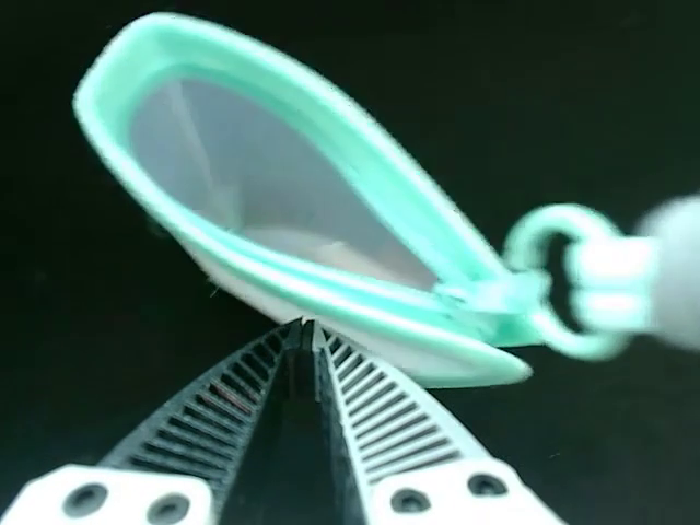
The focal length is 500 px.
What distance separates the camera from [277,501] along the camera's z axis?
272mm

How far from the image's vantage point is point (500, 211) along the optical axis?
12.34 inches

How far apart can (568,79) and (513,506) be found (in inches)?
12.91

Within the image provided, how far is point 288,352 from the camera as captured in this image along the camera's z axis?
0.123 meters

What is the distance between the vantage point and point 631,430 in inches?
12.12

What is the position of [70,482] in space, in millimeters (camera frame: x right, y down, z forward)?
(-39, 33, 72)

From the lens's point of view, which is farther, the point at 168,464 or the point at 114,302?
the point at 114,302

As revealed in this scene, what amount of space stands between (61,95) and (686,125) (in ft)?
1.312

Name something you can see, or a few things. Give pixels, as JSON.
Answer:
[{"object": "teal ring", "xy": [558, 275]}, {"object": "pouch", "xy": [275, 209]}]

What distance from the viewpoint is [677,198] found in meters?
0.331

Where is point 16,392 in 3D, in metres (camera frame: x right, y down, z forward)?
(-0.167, 0.070, 0.258)

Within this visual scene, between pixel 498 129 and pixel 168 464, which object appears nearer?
pixel 168 464

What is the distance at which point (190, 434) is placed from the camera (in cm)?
9.0

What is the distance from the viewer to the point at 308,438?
0.277 meters

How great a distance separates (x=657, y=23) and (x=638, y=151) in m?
0.099

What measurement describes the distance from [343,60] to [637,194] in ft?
0.688

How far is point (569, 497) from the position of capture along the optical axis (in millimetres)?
297
